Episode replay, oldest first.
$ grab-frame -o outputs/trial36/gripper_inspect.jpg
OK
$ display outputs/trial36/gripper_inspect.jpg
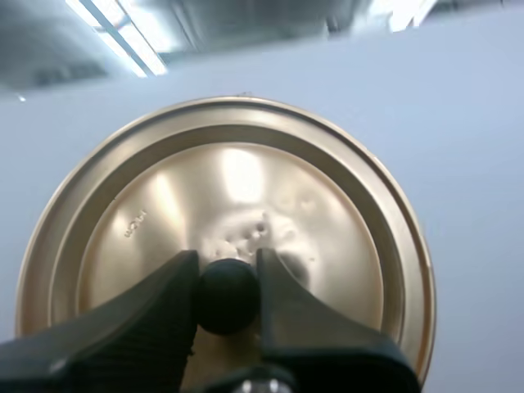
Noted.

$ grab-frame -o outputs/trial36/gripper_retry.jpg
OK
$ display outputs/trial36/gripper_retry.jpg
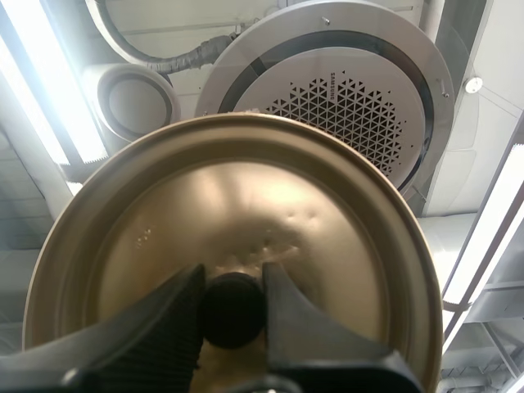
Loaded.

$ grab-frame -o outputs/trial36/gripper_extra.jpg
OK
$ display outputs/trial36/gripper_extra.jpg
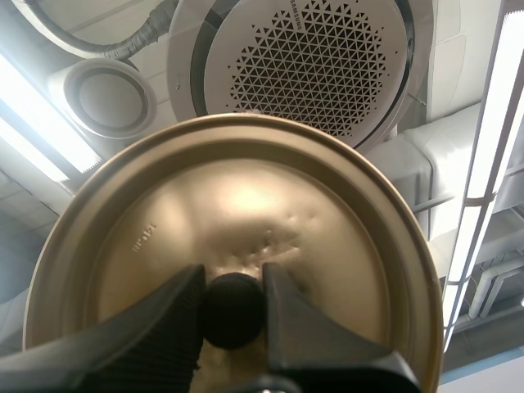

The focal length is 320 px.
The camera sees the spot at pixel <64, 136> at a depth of 43.9 in.
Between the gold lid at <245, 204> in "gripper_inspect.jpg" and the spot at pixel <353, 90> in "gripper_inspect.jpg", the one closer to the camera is the gold lid at <245, 204> in "gripper_inspect.jpg".
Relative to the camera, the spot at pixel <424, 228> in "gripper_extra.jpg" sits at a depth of 80.3 in.
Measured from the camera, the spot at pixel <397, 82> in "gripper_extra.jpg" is 46.2 in away.
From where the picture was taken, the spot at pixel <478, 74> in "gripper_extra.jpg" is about 72.2 in away.
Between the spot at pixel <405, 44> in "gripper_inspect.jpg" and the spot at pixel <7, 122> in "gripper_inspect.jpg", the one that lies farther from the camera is the spot at pixel <7, 122> in "gripper_inspect.jpg".
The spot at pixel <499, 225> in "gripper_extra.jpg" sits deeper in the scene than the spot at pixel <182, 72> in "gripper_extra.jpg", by 68.5 in.
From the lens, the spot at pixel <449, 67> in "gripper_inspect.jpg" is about 13.1 in away.
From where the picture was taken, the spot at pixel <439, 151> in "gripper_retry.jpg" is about 48.2 in away.
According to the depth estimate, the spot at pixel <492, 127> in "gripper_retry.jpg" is 67.8 in from the camera.
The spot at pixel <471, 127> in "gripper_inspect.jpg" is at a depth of 12.9 in.
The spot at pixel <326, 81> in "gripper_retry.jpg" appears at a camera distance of 40.0 in.
